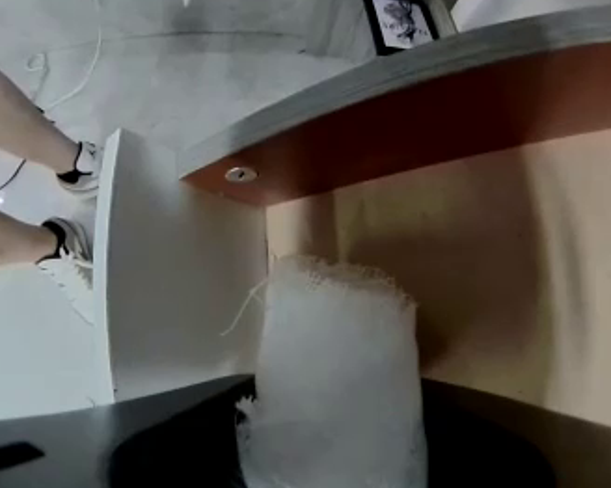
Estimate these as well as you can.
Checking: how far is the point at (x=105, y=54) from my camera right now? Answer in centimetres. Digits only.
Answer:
69.2
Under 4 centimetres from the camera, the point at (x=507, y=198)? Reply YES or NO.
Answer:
NO
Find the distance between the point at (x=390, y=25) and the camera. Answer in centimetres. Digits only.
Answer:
47.2
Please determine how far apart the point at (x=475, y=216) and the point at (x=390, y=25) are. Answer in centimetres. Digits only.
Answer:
59.3
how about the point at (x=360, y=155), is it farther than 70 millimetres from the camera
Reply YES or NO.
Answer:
YES
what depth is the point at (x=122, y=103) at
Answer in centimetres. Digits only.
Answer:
67.3
